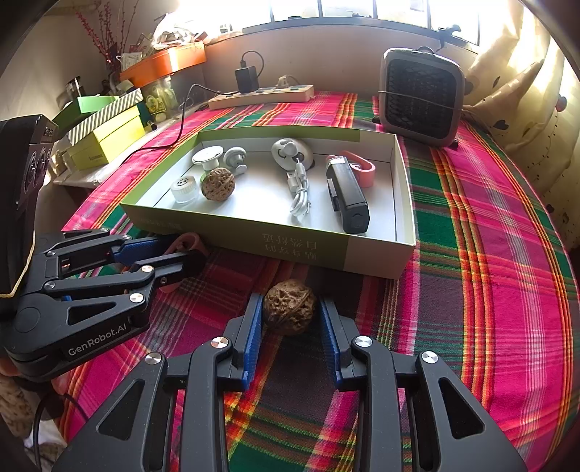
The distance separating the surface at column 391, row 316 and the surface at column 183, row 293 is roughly 13.7 cm.
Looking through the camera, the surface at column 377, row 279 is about 13.4 cm away.
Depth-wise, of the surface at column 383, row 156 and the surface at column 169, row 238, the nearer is the surface at column 169, row 238.
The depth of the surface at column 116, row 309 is 7.3 cm.
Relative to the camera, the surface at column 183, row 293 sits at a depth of 14.2 cm.
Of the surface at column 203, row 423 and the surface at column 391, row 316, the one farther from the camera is the surface at column 391, row 316.
